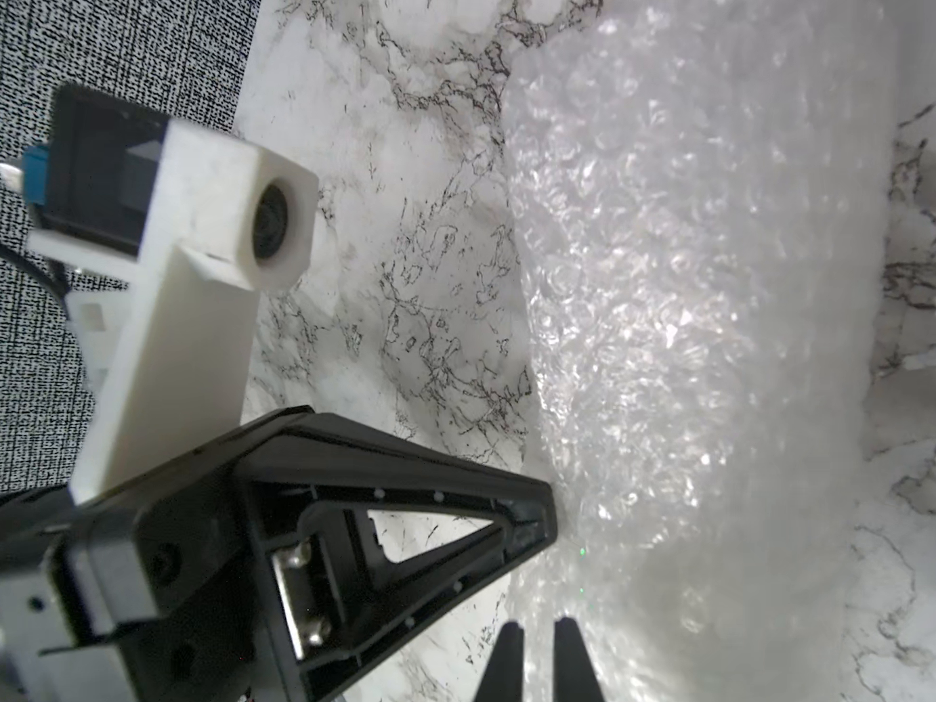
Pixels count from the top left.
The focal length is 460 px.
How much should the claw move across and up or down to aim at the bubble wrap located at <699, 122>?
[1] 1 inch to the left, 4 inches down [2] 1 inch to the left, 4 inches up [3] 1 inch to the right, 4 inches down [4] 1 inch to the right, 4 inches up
4

